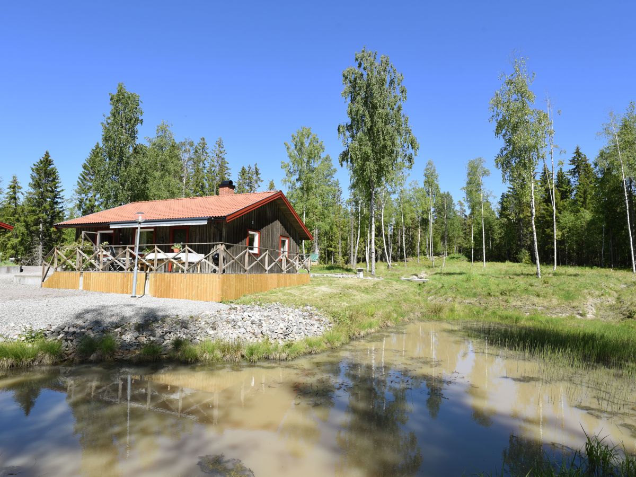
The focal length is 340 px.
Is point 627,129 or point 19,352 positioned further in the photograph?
point 627,129

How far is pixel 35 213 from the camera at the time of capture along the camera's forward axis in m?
37.6

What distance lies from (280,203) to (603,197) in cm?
3404

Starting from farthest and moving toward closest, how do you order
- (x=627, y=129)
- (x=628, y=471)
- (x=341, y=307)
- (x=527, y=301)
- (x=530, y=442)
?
(x=627, y=129)
(x=527, y=301)
(x=341, y=307)
(x=530, y=442)
(x=628, y=471)

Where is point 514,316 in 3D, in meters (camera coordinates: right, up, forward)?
(8.99, -3.56, 15.54)

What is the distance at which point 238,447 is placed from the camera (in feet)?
15.7

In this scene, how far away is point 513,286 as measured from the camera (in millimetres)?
20118

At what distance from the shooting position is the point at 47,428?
5182 mm

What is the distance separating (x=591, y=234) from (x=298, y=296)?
3703 cm

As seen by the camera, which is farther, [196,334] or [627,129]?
[627,129]

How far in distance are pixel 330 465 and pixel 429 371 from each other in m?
4.85

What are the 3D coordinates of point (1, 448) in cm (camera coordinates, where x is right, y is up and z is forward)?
(-426, -283, 461)

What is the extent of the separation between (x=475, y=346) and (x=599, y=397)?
4.37 m

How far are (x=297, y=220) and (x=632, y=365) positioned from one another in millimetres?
16404

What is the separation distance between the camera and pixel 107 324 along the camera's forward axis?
9646mm

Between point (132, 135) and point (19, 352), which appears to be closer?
point (19, 352)

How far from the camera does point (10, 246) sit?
4047 centimetres

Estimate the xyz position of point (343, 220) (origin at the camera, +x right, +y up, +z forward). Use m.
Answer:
(4.24, 3.08, 57.20)

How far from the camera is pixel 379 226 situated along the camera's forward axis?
49001 millimetres

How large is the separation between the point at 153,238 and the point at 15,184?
38.7 m

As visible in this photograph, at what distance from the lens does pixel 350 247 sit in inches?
1815

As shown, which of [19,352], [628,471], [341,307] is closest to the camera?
[628,471]

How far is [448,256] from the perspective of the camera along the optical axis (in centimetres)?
5665
